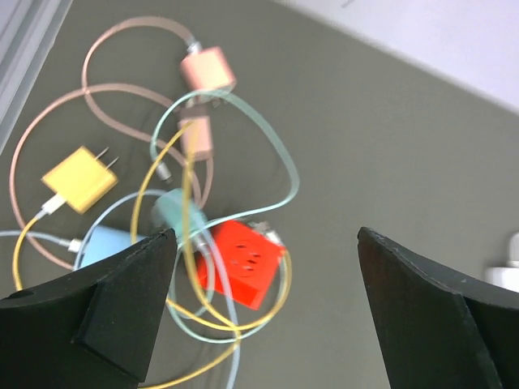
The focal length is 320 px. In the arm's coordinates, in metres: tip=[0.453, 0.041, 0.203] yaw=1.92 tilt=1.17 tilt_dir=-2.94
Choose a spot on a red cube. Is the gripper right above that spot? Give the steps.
Red cube: pixel (239, 263)
Where the gripper would land: (219, 256)
Error right in the picture ≈ 0.018 m
Error up in the picture ≈ -0.006 m
Picture right, in the arm's axes = (cos(yaw), sin(yaw)) = (cos(1.92), sin(1.92)) = (-0.342, 0.940)
Picture up, in the arm's axes = (-sin(yaw), cos(yaw)) = (-0.940, -0.342)
Move = error right * picture right + error up * picture up = 0.018 * (-0.342, 0.940) + (-0.006) * (-0.940, -0.342) = (-0.001, 0.019) m
New position = tip + move = (0.453, 0.041) + (-0.001, 0.019) = (0.452, 0.060) m
Distance to move = sqrt((-0.001)^2 + 0.019^2) = 0.019 m
Lined up (within 0.02 m)? 0.019 < 0.02, so yes
